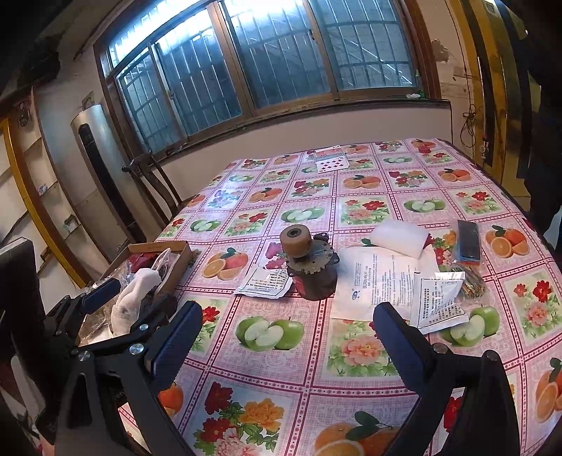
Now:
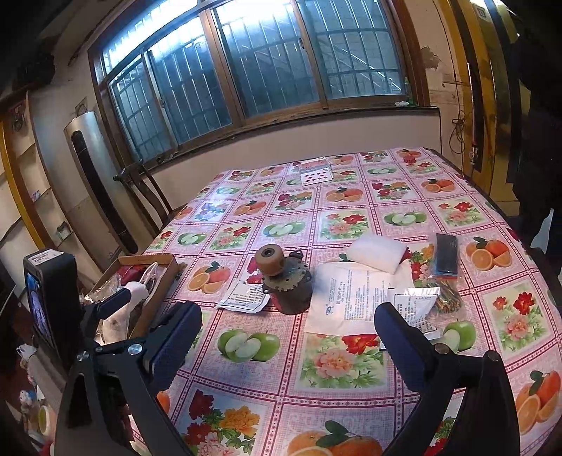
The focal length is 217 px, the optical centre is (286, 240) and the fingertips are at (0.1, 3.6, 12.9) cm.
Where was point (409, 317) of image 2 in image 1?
[436, 301]
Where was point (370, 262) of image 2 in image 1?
[394, 247]
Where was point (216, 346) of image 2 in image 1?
[235, 335]
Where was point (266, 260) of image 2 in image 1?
[292, 241]
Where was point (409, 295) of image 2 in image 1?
[435, 279]
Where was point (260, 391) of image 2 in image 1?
[284, 382]
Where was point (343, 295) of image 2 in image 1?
[369, 279]
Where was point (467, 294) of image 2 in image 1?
[489, 280]
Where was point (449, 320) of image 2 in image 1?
[474, 305]
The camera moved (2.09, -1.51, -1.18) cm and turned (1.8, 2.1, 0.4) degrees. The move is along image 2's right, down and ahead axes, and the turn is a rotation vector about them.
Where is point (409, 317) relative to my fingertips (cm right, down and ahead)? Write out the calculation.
In image 1: (436, 301)
Lens distortion: too large to triangulate
Depth by eye ~ 21.0 cm
Right of the camera ~ 14.2 cm
Down from the camera ~ 8.9 cm
Offset = (right, down, depth) - fingertips = (14.2, 8.9, 21.0) - (0.1, 3.6, 12.9) = (14.1, 5.3, 8.1) cm
If I closed now, would that point be between the fingertips? no
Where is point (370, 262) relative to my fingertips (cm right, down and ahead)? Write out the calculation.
In image 1: (394, 247)
Lens distortion: too large to triangulate
Depth by eye ~ 29.2 cm
Right of the camera ~ 12.1 cm
Down from the camera ~ 3.1 cm
Offset = (right, down, depth) - fingertips = (12.1, 3.1, 29.2) - (0.1, 3.6, 12.9) = (12.0, -0.5, 16.3) cm
If I closed now, would that point be between the fingertips? no
